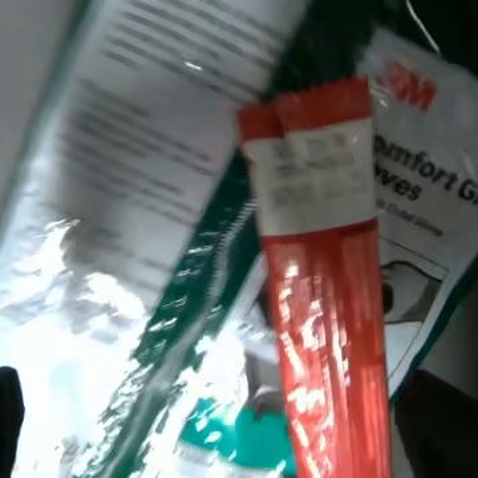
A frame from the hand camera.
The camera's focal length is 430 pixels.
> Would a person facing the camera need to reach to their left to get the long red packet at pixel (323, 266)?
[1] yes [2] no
1
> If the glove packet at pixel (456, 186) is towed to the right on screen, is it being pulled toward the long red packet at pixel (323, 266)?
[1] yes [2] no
2
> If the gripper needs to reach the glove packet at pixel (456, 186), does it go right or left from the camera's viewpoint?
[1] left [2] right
2
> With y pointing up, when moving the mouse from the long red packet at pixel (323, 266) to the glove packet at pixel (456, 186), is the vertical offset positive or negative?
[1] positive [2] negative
1
